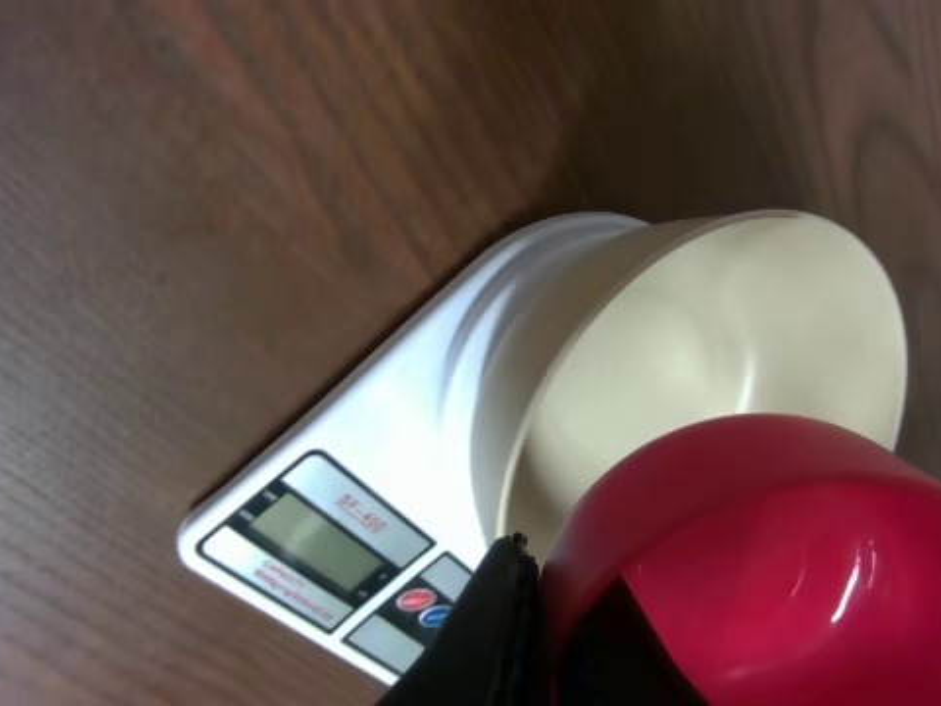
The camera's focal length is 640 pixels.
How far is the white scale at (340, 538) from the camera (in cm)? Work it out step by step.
Physical span ≈ 17.3 cm
Opposite edges: (283, 622), (517, 232)
Apparent span = √((517 − 283)² + (622 − 232)²) = 455 px
Depth = focal length × physical span / apparent span = 640 × 17.3 / 455 = 24.3 cm
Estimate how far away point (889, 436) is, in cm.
23.9
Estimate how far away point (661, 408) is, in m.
0.27
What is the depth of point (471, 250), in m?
0.25
